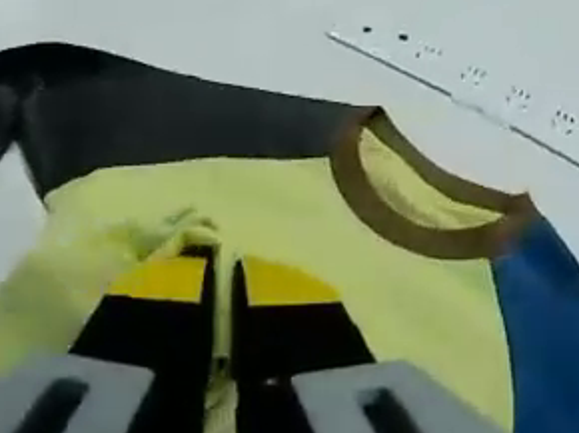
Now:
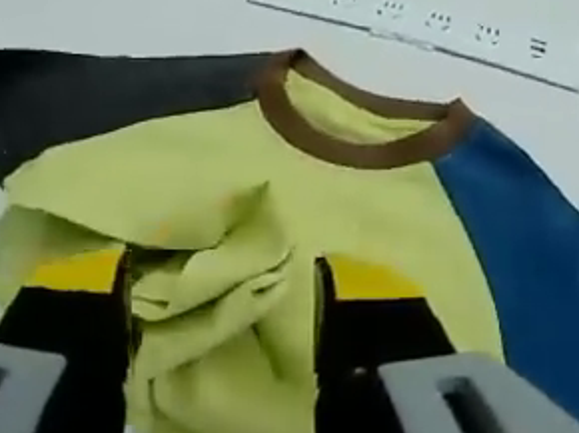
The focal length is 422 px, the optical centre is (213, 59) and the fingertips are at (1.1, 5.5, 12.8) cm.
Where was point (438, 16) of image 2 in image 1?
[518, 92]
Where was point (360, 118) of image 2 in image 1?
[427, 196]
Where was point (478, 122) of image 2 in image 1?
[541, 223]
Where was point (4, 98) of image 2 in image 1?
[59, 100]
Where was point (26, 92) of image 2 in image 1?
[83, 98]
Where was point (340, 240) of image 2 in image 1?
[384, 325]
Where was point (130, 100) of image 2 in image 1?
[198, 131]
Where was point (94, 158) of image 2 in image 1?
[149, 188]
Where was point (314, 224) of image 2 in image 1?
[363, 304]
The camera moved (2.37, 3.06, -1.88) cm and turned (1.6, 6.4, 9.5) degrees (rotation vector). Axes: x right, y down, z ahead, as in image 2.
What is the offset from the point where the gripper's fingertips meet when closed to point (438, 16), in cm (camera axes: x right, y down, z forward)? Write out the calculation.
In image 1: (518, 92)
Lens distortion: noticeable, but triangulation still works here
Without the rotation = (518, 92) rotated by (-1.6, -6.4, -9.5) degrees = (454, 57)
Shift in y = 57 − 16 = 41 px
Pixels from centre = 57 − 59 = -2 px
Depth = (focal length × move down − pixels from centre × move ahead) / shift = (422 × 3.06 − (-2) × (-1.88)) / 41 = (1291.32 − 3.76) / 41 = 1287.56 / 41 = 31.4 cm
Right of the camera ≈ 18.6 cm
Down from the camera ≈ -3.6 cm
From the fingertips = (right, down, depth) − fingertips = (18.6, -3.6, 31.4) − (1.1, 5.5, 12.8) = (17.5, -9.1, 18.6) cm
Would the fingertips close on that exact spot? no
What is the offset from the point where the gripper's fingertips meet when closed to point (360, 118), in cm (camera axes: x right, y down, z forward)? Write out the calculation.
In image 1: (427, 196)
Lens distortion: too large to triangulate
Depth ≈ 24.0 cm
Right of the camera ≈ 8.8 cm
Down from the camera ≈ 3.5 cm
From the fingertips = (right, down, depth) − fingertips = (8.8, 3.5, 24.0) − (1.1, 5.5, 12.8) = (7.7, -2.0, 11.2) cm
Would the fingertips close on that exact spot? no
